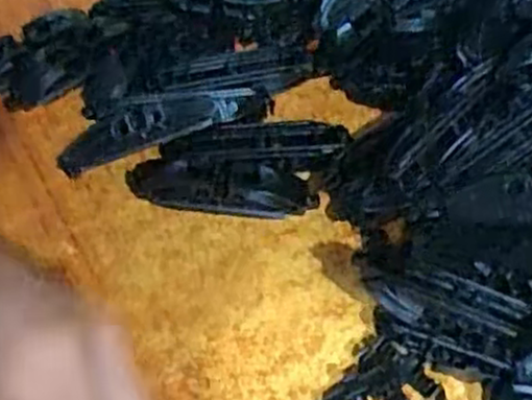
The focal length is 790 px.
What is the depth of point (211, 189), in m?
0.344
